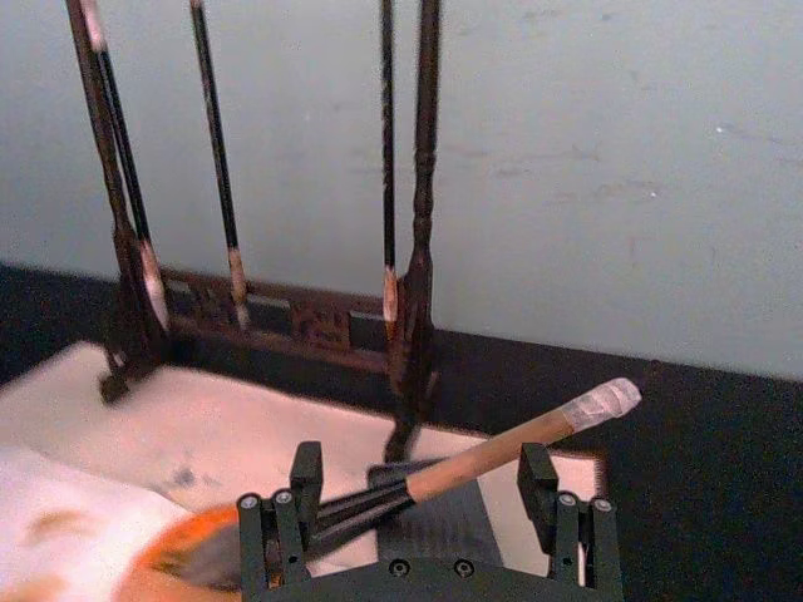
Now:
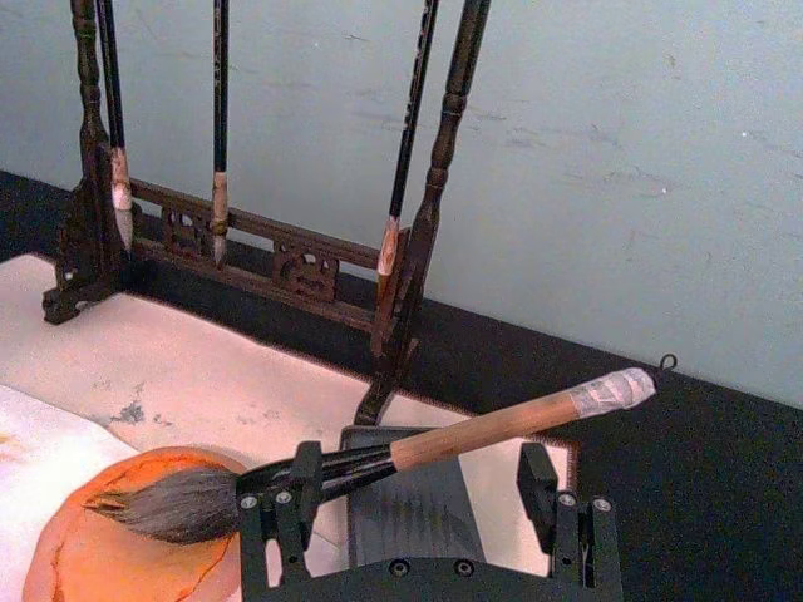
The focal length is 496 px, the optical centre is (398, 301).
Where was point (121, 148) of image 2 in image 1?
[147, 239]
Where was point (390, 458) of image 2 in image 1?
[408, 490]
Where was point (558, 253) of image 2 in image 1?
[563, 269]
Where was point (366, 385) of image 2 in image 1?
[392, 423]
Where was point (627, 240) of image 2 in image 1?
[627, 246]
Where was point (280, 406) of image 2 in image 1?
hidden
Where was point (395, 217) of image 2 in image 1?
[391, 267]
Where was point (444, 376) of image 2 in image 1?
[468, 404]
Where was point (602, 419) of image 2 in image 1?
[629, 426]
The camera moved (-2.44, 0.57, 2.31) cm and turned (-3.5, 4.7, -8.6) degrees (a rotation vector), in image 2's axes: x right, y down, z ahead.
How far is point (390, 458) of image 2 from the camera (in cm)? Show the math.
Same point in image 1: (408, 490)
Lens distortion: small
Corrected for the turn = (408, 490) rotated by (3.5, -4.7, 8.6) degrees = (342, 453)
Shift in x = 342 − 390 = -48 px
Pixels from centre = 342 − 398 = -56 px
Depth = (focal length × move right − pixels from centre × move ahead) ÷ shift = (496 × (-2.44) − (-56) × 2.31) ÷ (-48) = (-1210.24 − (-129.36)) ÷ (-48) = -1080.88 ÷ (-48) = 22.5 cm
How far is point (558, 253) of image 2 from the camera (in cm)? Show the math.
Same point in image 1: (563, 269)
Lens distortion: small
Corrected for the turn = (563, 269) rotated by (3.5, -4.7, 8.6) degrees = (525, 261)
Shift in x = 525 − 558 = -33 px
Pixels from centre = 525 − 398 = 127 px
Depth = (focal length × move right − pixels from centre × move ahead) ÷ shift = (496 × (-2.44) − 127 × 2.31) ÷ (-33) = (-1210.24 − 293.37) ÷ (-33) = -1503.61 ÷ (-33) = 45.6 cm
